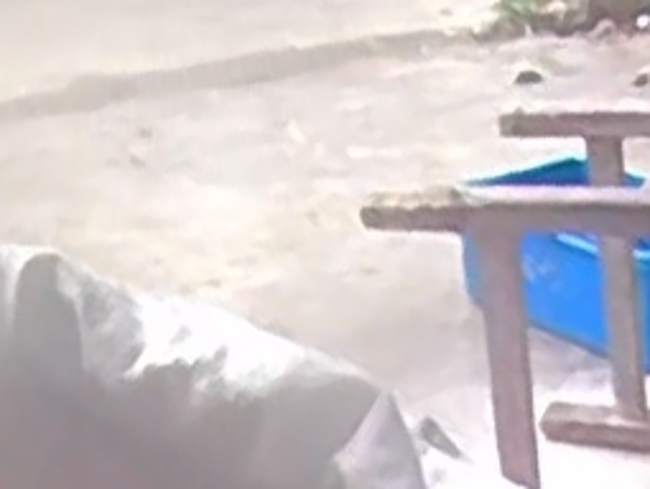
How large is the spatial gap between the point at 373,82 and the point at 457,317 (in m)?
1.224

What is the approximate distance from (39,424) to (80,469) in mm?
21

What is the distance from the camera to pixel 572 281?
5.497ft

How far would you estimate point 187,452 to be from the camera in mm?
544

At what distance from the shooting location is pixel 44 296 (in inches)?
21.60

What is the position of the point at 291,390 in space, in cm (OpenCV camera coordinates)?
(-1.1, 4.9, 53.0)

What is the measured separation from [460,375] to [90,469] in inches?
48.83

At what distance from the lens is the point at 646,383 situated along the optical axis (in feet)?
5.155

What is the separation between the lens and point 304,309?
202.0 centimetres

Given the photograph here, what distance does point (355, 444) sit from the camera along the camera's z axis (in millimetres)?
527

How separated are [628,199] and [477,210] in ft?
0.418

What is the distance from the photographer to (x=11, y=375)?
1.808 ft

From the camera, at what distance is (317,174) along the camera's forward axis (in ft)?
8.109

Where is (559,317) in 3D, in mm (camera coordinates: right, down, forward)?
(257, 80, 1728)

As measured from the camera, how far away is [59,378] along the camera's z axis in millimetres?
548

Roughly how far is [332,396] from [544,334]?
128.7cm

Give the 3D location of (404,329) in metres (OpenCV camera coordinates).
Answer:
(0.093, 0.100, 1.864)
